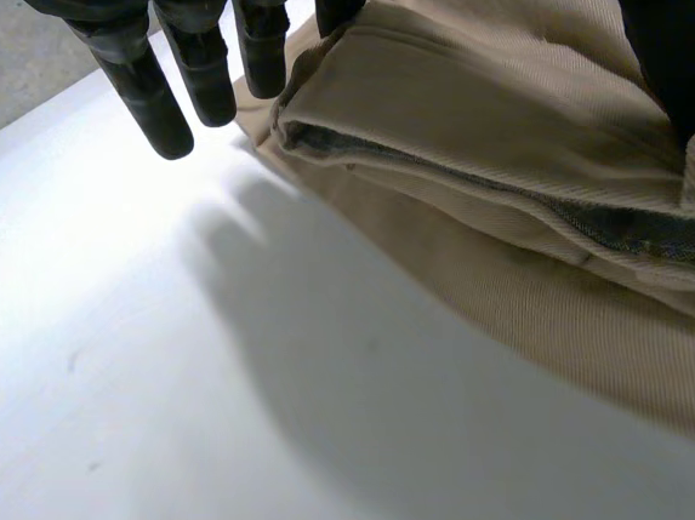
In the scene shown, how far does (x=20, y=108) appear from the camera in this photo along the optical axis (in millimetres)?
552

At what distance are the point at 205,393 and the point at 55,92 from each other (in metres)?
0.48

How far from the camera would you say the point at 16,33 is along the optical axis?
52.5 centimetres

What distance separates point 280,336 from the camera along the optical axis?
276mm

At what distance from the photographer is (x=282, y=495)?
22.2 cm

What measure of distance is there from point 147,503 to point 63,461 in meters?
0.06

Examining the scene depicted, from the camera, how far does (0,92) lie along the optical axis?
1.765ft

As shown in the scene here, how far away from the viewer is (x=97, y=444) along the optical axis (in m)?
0.26

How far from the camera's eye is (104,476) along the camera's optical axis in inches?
9.76

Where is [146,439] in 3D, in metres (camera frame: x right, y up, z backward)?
(-0.108, -0.097, -0.256)

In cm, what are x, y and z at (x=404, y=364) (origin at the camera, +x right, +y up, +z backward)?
(3.0, -5.5, -24.9)

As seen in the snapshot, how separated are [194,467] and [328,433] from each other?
71 millimetres

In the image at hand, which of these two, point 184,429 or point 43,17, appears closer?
point 184,429

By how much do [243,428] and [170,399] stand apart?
50 millimetres

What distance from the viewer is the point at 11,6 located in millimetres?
514

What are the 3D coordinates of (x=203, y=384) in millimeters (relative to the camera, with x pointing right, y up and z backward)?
(-81, -70, -268)

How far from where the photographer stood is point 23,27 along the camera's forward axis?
0.53 metres

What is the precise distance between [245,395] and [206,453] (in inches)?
1.35

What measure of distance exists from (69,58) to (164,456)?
1.681 ft
